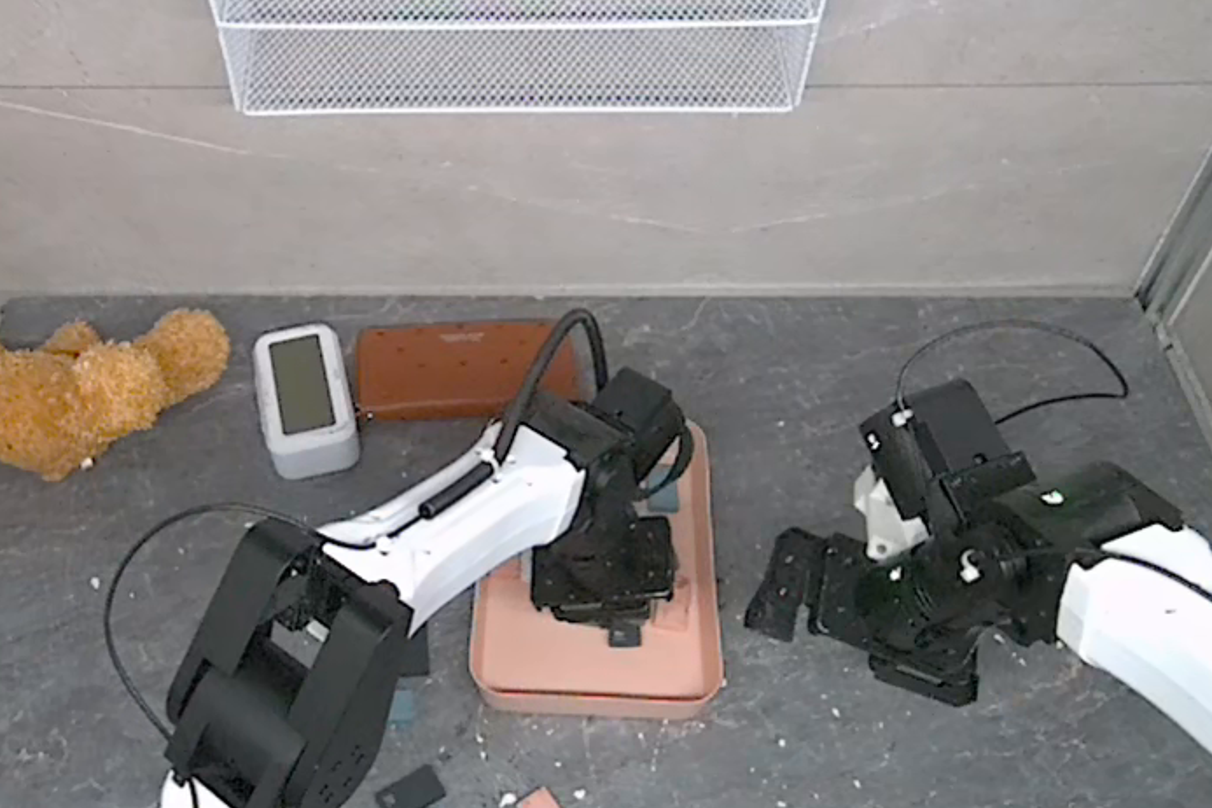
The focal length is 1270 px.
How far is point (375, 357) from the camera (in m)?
1.167
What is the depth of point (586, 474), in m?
0.743
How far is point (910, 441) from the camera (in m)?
0.687
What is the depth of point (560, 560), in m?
0.871
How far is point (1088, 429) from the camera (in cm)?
114.5
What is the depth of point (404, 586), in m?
0.618
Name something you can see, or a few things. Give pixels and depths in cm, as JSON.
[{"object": "brown teddy bear", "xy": [55, 406], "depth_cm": 100.8}]
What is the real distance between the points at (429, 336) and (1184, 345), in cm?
75.4
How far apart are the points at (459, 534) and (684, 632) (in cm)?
38.6
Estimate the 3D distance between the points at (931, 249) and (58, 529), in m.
0.842
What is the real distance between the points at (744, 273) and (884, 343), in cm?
15.3
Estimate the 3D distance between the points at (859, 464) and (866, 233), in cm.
24.0
